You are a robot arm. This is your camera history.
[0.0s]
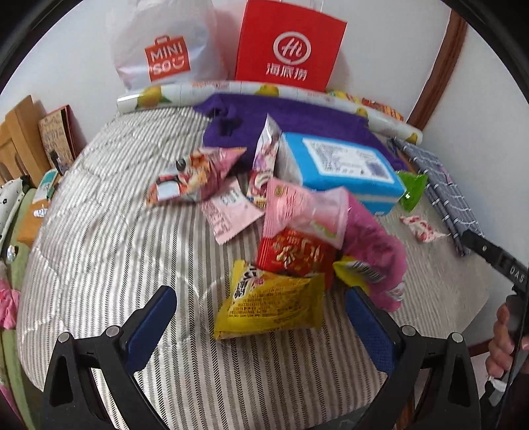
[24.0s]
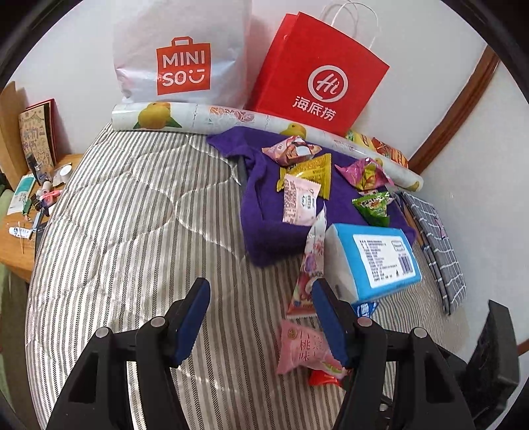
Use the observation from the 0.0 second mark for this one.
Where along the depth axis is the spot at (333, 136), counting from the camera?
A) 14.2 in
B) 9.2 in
A
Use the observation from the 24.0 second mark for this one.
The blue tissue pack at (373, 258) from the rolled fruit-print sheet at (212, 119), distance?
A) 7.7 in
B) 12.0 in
B
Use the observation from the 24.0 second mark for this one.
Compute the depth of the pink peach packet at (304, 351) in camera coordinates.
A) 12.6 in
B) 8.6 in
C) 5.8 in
C
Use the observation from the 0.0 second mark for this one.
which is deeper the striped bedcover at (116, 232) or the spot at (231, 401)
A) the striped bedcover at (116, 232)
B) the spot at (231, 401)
A
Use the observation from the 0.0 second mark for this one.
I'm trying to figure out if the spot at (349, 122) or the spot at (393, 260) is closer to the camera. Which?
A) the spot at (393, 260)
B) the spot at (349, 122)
A
